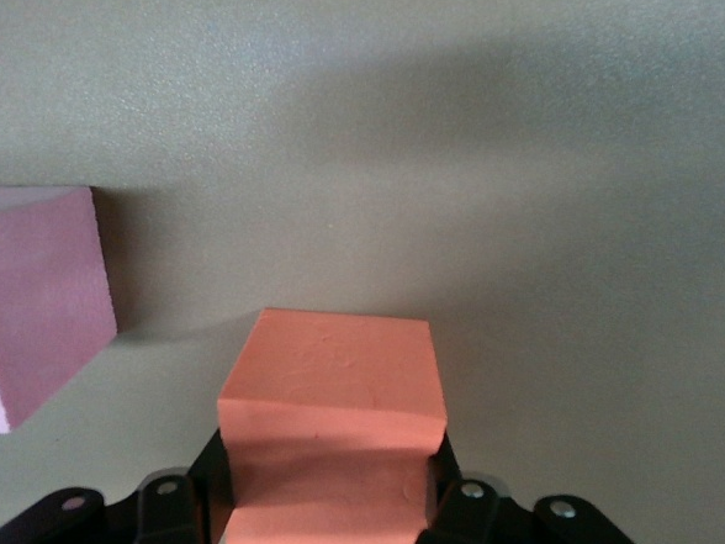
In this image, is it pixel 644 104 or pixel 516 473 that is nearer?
pixel 644 104

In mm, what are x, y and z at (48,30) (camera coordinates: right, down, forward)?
(-99, -77, 151)

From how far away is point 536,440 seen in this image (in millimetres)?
196

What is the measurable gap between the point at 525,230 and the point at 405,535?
107 mm

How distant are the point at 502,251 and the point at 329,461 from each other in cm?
9.2

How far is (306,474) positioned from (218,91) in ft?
0.401

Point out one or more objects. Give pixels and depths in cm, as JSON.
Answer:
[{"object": "loose orange block", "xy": [331, 384], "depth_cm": 13.7}]

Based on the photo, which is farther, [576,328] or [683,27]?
[576,328]

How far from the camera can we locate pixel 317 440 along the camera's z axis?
0.132 meters

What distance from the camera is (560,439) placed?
0.641 ft

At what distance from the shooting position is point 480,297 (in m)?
0.176

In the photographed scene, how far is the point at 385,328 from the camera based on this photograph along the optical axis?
0.171 m

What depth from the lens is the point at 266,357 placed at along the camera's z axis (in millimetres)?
148

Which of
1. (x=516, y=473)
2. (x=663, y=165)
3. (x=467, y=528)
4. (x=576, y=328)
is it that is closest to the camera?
(x=467, y=528)

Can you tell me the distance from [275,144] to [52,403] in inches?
5.80

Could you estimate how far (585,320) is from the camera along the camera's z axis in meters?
0.177

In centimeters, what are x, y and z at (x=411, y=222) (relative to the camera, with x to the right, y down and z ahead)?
(1.7, -1.7, 16.8)

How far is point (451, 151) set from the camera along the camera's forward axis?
159 mm
